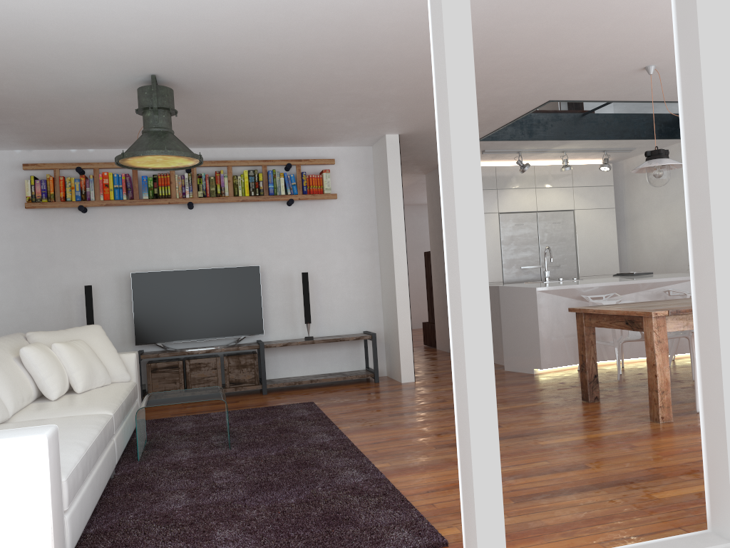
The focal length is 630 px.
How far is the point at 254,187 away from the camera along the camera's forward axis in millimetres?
6402

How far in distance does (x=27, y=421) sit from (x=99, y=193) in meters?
3.17

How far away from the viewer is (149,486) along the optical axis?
11.2 feet

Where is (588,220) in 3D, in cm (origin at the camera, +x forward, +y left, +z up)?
(864, -306, 73)

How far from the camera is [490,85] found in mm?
4920

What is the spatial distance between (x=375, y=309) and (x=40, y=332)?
132 inches

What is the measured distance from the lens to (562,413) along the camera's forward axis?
15.1 feet

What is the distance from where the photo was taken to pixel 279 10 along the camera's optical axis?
3.34m

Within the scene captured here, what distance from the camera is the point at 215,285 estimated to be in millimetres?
6271

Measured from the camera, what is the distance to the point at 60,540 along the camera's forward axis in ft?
7.47

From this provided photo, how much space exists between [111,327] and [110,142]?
70.1 inches

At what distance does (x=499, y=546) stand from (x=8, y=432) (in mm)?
1719

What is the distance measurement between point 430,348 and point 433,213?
6.41 feet

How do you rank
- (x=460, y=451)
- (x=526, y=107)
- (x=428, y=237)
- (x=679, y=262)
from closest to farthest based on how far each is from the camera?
1. (x=460, y=451)
2. (x=526, y=107)
3. (x=679, y=262)
4. (x=428, y=237)

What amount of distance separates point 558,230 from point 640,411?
4.38 metres

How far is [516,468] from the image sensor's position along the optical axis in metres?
3.39

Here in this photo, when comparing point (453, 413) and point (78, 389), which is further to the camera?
point (453, 413)

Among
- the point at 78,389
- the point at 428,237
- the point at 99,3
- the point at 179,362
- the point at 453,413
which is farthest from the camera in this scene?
the point at 428,237

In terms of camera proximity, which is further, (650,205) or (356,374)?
(650,205)

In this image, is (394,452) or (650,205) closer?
(394,452)

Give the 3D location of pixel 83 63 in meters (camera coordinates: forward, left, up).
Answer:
(3.91, 1.74, 1.30)

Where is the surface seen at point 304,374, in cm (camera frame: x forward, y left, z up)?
(666, 64, -106)

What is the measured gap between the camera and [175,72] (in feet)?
13.7
